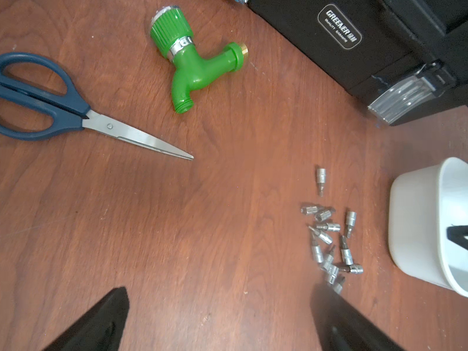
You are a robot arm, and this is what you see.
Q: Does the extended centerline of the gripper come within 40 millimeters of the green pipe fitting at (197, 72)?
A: no
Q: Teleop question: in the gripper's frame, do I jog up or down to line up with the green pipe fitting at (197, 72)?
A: up
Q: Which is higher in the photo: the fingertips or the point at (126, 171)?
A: the point at (126, 171)
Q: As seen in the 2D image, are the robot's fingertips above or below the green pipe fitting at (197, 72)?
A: below
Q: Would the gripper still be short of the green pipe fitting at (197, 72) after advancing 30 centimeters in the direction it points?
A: no
